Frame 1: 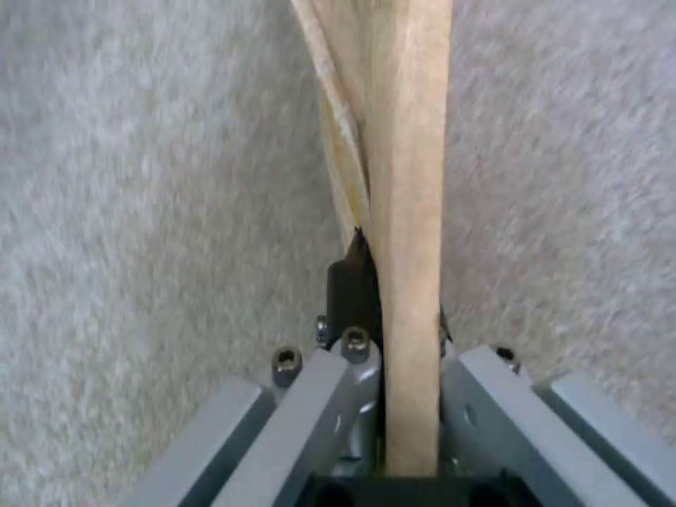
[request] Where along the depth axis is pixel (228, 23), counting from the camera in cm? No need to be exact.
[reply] approx. 17 centimetres
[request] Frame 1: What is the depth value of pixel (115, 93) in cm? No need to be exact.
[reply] approx. 17 centimetres
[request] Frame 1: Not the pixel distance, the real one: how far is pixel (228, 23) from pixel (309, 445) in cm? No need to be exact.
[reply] approx. 16 centimetres
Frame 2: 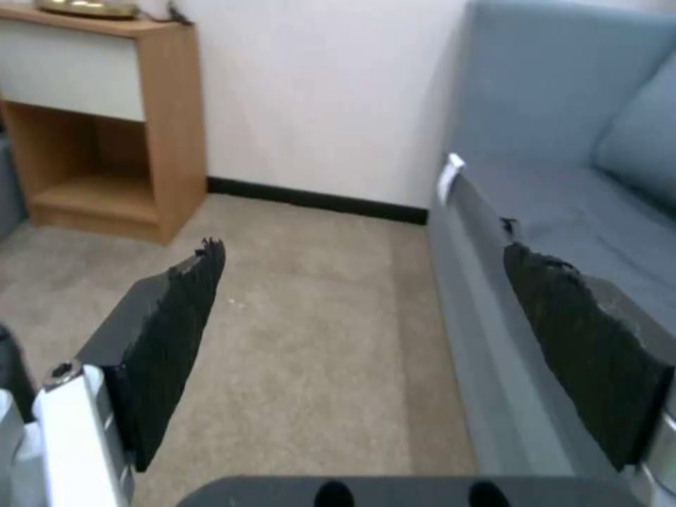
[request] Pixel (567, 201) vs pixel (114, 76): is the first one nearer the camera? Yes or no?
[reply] yes
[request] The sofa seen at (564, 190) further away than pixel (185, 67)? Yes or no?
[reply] no
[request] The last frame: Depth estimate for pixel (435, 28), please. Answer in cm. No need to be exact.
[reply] approx. 103 centimetres
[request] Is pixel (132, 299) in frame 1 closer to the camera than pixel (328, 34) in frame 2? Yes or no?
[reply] yes
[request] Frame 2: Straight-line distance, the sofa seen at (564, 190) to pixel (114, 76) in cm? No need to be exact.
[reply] approx. 106 centimetres
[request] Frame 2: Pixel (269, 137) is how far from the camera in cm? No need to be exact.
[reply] approx. 119 centimetres
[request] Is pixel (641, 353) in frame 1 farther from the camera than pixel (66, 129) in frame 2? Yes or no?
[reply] no
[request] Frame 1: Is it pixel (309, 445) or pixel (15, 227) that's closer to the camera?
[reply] pixel (309, 445)
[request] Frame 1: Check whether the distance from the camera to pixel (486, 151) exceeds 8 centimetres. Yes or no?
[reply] yes
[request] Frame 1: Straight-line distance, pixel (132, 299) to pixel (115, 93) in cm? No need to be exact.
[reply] approx. 8 centimetres
